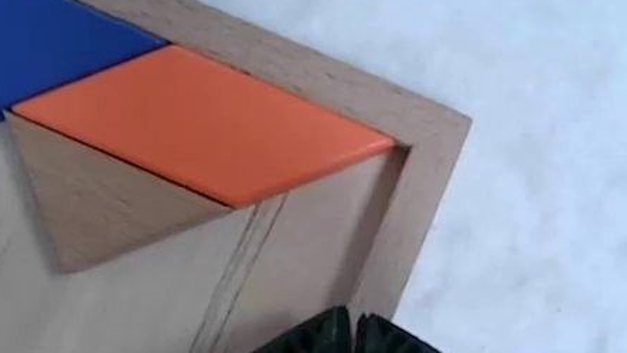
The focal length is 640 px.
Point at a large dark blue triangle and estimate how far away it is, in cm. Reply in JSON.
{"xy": [0, 40], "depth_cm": 12.3}
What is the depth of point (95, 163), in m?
0.125
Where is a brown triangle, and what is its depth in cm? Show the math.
Position in the image: (104, 207)
Edges: (71, 270), (119, 160)
Apparent span = √((119 − 71)² + (270 − 160)²) = 120 px
True span ≈ 2.4 cm
Depth = focal length × true span / apparent span = 640 × 2.4 / 120 = 12.8 cm
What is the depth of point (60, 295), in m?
0.129
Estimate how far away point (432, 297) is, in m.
0.132
